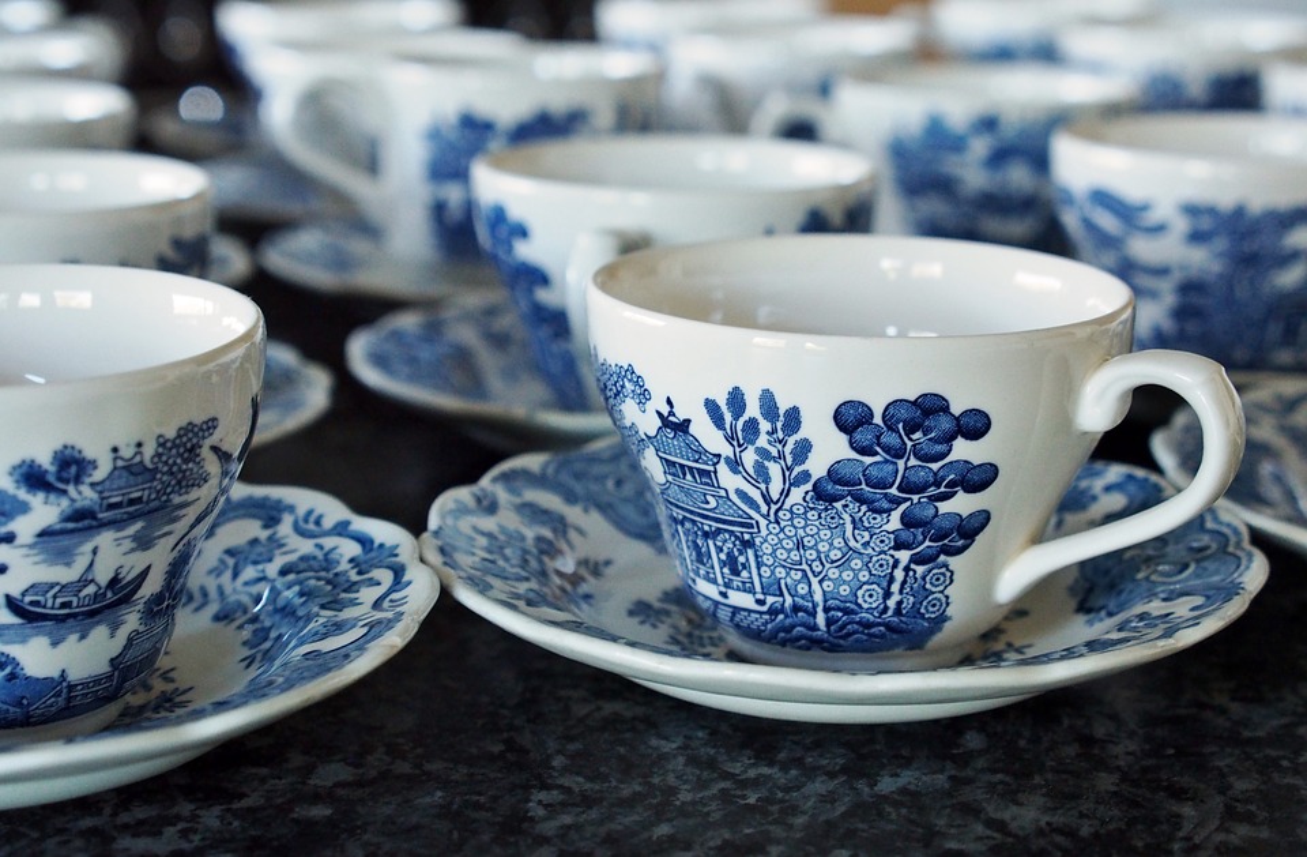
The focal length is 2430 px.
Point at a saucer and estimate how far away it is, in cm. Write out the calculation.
Location: (652, 632)
Edges: (428, 557), (1231, 619)
Size in pixels = sqrt((1231 - 428)^2 + (619 - 557)^2) = 805 px
Physical size: about 13.4 cm
Distance from the camera = focal length * physical size / size in pixels = 2430 * 13.4 / 805 = 40.4 cm
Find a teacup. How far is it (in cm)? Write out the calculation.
Location: (877, 432)
Edges: (616, 421), (1242, 448)
Size in pixels = sqrt((1242 - 616)^2 + (448 - 421)^2) = 627 px
Physical size: about 9.9 cm
Distance from the camera = focal length * physical size / size in pixels = 2430 * 9.9 / 627 = 38.4 cm
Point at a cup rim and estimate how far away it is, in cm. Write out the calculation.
Location: (865, 245)
Edges: (591, 278), (1134, 299)
Size in pixels = sqrt((1134 - 591)^2 + (299 - 278)^2) = 543 px
Physical size: about 9.4 cm
Distance from the camera = focal length * physical size / size in pixels = 2430 * 9.4 / 543 = 42.1 cm
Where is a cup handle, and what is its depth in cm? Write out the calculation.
Location: (1108, 414)
Edges: (1008, 602), (1220, 365)
Size in pixels = sqrt((1220 - 1008)^2 + (602 - 365)^2) = 318 px
Physical size: about 4.9 cm
Distance from the camera = focal length * physical size / size in pixels = 2430 * 4.9 / 318 = 37.4 cm
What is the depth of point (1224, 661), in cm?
40.8
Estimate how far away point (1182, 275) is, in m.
0.506
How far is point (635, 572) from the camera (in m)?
0.431
